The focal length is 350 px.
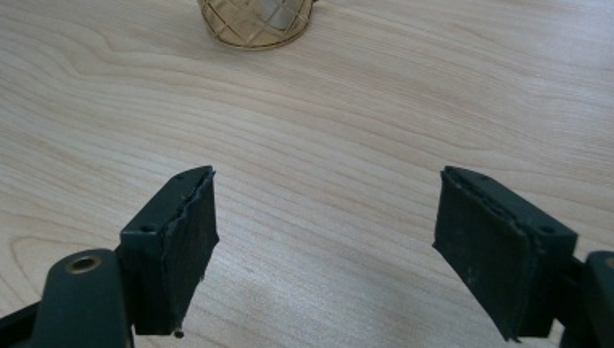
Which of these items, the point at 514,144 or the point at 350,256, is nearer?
the point at 350,256

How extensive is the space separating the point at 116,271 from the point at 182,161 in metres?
0.11

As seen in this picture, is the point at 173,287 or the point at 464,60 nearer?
the point at 173,287

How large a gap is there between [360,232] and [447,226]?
0.168 ft

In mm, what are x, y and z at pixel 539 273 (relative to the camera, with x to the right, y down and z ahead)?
(45, 19, 69)

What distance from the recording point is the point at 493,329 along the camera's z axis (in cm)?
12.4

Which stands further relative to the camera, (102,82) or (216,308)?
(102,82)

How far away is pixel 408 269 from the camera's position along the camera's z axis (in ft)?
0.45

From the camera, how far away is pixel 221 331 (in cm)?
12.3

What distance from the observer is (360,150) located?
0.17 metres

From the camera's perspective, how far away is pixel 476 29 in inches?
8.66

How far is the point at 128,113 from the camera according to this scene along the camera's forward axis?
183 millimetres

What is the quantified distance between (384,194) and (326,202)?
0.084 ft

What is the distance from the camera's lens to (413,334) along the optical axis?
0.403 ft

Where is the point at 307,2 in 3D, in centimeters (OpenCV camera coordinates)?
(0.0, -10.5, 21.1)

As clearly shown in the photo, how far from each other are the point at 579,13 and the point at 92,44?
31.4cm

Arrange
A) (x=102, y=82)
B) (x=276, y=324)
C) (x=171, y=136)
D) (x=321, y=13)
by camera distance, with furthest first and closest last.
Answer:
1. (x=321, y=13)
2. (x=102, y=82)
3. (x=171, y=136)
4. (x=276, y=324)

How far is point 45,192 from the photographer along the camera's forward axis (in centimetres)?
15.6

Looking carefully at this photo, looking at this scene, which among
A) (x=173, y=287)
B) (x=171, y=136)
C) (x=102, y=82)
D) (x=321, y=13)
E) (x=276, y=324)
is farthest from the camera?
(x=321, y=13)

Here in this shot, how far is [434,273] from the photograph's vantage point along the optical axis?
0.442ft

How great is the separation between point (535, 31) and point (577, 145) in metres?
0.09

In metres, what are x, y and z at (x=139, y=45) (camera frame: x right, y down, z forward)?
(-0.107, -0.082, 0.216)

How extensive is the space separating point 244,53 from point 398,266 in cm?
15.0
